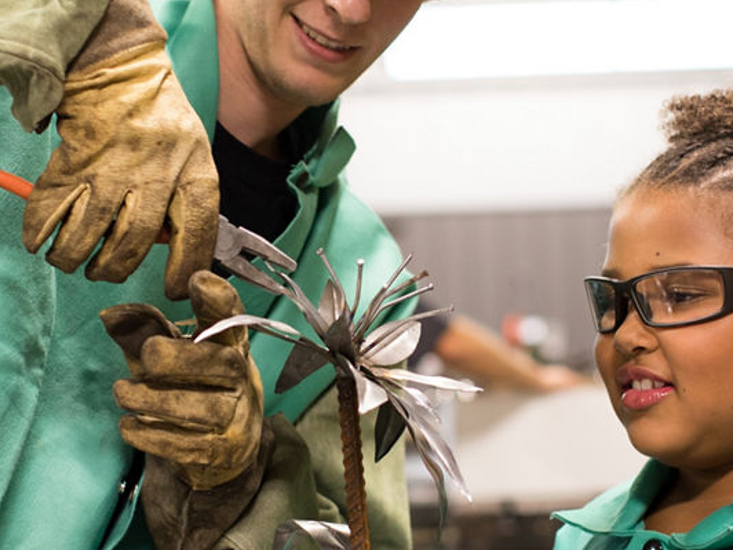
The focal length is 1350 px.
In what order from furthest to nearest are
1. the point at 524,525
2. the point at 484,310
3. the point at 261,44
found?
1. the point at 484,310
2. the point at 524,525
3. the point at 261,44

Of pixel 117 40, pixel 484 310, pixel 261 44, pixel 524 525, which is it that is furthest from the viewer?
pixel 484 310

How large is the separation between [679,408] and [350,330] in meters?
0.29

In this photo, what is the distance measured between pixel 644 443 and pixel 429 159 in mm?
9358

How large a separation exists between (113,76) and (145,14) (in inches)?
2.9

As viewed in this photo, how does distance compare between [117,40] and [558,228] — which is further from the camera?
[558,228]

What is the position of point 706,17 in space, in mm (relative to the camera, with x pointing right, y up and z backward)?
(2546, 1938, -10278)

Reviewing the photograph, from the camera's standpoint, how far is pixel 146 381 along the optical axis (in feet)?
3.49

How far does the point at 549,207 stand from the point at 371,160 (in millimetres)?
1393

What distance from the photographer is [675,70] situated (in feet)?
33.9

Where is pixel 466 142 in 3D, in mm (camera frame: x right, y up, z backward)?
(764, 1019, -10440)

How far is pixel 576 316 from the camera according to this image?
9895mm

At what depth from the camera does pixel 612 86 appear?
409 inches

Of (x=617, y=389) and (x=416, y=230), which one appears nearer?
(x=617, y=389)

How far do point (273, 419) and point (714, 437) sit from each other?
1.26ft

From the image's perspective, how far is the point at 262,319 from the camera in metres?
1.06

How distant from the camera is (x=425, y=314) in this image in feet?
3.52

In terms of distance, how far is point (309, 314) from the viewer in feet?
3.46

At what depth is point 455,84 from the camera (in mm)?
10398

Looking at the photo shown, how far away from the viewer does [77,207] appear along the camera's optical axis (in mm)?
988

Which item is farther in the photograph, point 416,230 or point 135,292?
point 416,230

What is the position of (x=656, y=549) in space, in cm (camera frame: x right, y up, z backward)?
(25, -23, -117)

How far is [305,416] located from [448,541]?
186cm
